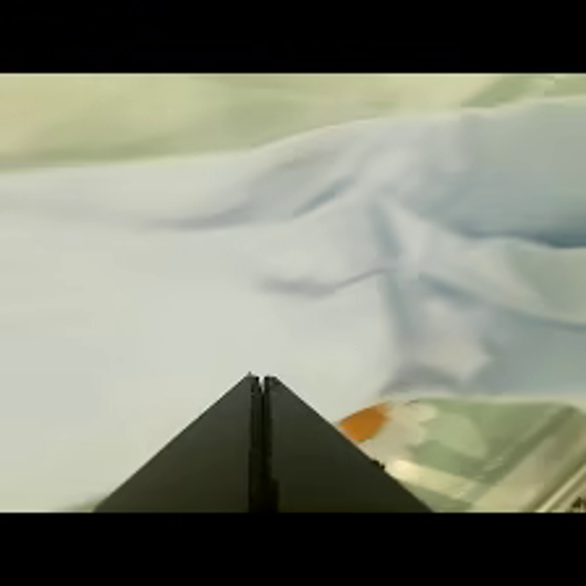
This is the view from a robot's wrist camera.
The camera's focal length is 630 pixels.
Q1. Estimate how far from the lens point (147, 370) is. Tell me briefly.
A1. Around 29.1cm.

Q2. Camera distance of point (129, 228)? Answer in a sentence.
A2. It's 26.7cm away.

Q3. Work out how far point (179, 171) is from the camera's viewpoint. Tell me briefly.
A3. About 27.1cm.

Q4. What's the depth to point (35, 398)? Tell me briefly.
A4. Approximately 26.7cm.

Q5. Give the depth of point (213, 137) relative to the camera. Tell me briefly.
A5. Approximately 27.5cm.

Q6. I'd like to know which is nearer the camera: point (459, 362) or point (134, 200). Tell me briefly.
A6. Looks like point (134, 200).

